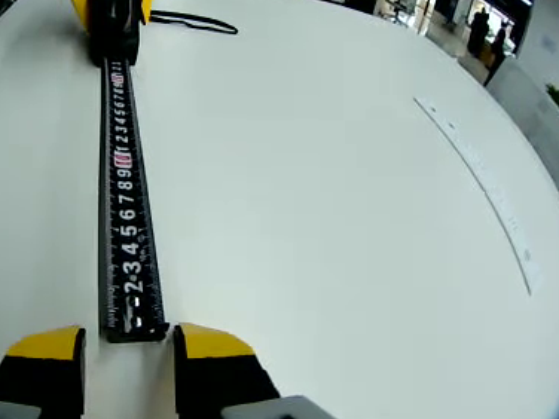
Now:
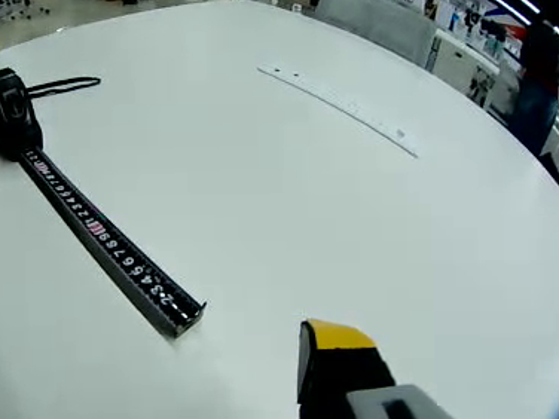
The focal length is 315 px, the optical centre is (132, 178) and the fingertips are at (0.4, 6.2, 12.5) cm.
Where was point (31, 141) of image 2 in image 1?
[124, 53]
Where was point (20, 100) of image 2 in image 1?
[125, 3]
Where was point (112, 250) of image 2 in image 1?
[119, 192]
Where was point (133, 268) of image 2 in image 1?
[126, 225]
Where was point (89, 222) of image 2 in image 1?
[121, 150]
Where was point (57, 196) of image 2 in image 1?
[108, 111]
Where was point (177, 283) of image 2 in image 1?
[160, 275]
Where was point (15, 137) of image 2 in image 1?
[109, 42]
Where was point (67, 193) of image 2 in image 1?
[122, 113]
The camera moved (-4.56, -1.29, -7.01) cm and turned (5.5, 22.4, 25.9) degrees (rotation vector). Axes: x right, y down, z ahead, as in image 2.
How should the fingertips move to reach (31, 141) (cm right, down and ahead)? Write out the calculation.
Same point in image 1: (124, 53)
Lens distortion: small
Without the rotation = (124, 53) rotated by (-5.5, -22.4, -25.9) degrees = (-55, 120)
Shift in x = -55 - 31 = -86 px
Pixels from centre = -55 - 132 = -187 px
Depth = (focal length * move right - pixels from centre * move ahead) / shift = (315 * (-4.56) - (-187) * (-7.01)) / (-86) = (-1436.4 - 1310.87) / (-86) = -2747.27 / (-86) = 31.9 cm
Right of the camera ≈ -10.7 cm
Down from the camera ≈ -3.9 cm
Offset = (right, down, depth) - fingertips = (-10.7, -3.9, 31.9) - (0.4, 6.2, 12.5) = (-11.1, -10.1, 19.4) cm
Between the fingers? no
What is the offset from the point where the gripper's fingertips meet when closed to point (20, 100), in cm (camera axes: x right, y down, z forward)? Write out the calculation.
Same point in image 1: (125, 3)
Lens distortion: large, but it has little effect on this depth
Without the rotation = (125, 3) rotated by (-5.5, -22.4, -25.9) degrees = (-78, 70)
Shift in x = -78 - 20 = -98 px
Pixels from centre = -78 - 132 = -210 px
Depth = (focal length * move right - pixels from centre * move ahead) / shift = (315 * (-4.56) - (-210) * (-7.01)) / (-98) = (-1436.4 - 1472.1) / (-98) = -2908.5 / (-98) = 29.7 cm
Right of the camera ≈ -11.4 cm
Down from the camera ≈ -7.9 cm
Offset = (right, down, depth) - fingertips = (-11.4, -7.9, 29.7) - (0.4, 6.2, 12.5) = (-11.8, -14.1, 17.2) cm
Between the fingers? no
